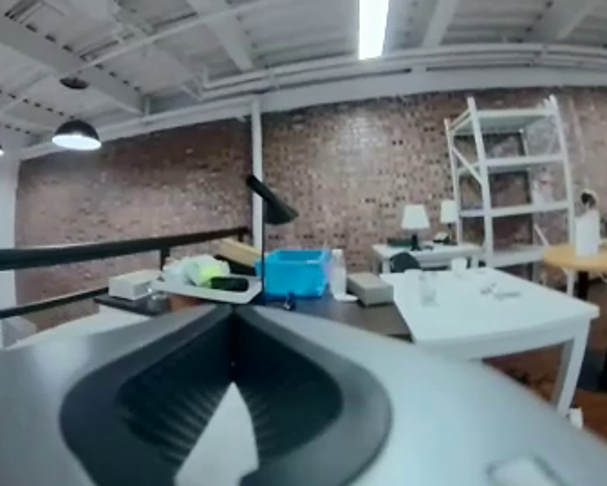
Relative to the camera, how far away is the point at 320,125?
116.11 inches

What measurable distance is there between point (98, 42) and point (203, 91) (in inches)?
52.76

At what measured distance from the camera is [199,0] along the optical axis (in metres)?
1.38

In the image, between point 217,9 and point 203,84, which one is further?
point 203,84

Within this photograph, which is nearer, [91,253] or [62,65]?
[91,253]

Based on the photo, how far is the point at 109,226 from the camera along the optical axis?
3478 millimetres

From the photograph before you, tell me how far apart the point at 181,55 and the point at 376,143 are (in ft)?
7.86

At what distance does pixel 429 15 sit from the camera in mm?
1843

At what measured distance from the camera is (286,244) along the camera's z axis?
122.28 inches

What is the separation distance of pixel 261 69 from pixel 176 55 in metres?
0.99

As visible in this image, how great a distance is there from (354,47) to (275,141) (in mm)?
1456

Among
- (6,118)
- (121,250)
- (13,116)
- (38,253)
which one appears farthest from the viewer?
(6,118)

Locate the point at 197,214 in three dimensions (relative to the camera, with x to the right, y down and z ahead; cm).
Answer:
(-131.5, -33.4, 324.5)

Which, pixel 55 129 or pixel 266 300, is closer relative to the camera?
pixel 266 300

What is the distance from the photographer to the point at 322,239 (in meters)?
3.04

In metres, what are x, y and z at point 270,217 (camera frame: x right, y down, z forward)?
(-0.122, -0.092, 1.015)

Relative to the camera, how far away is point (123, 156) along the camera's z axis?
131.91 inches

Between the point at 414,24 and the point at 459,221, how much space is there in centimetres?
202.1

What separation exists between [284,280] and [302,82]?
2.66 m

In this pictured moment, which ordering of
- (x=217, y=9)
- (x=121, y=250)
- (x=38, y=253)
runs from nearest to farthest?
(x=38, y=253) → (x=121, y=250) → (x=217, y=9)

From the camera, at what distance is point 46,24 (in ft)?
4.09

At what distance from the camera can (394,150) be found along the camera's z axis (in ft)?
9.41

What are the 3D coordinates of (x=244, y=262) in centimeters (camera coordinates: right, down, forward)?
(-28.1, 10.2, 133.2)
